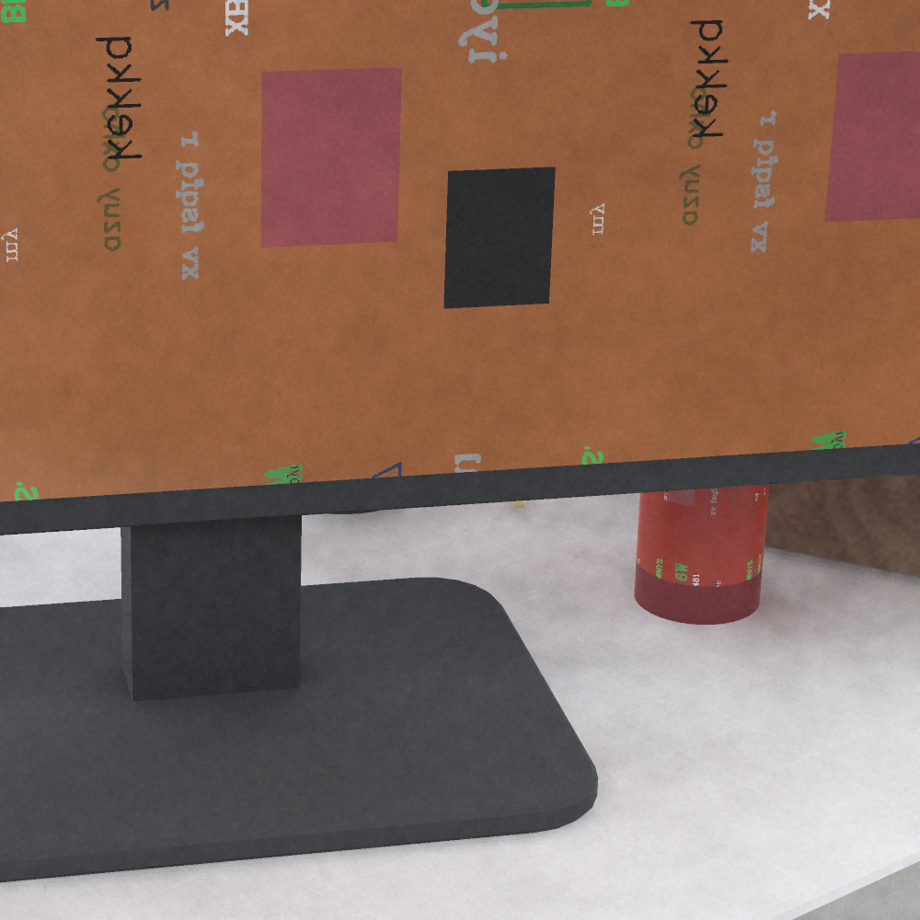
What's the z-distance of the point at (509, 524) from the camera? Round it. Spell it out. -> One hundred eleven centimetres.
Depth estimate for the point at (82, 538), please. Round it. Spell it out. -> One hundred nine centimetres.
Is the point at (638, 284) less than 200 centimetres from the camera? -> Yes.
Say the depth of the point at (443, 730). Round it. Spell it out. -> Ninety-four centimetres.
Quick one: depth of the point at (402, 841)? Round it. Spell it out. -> Eighty-nine centimetres.
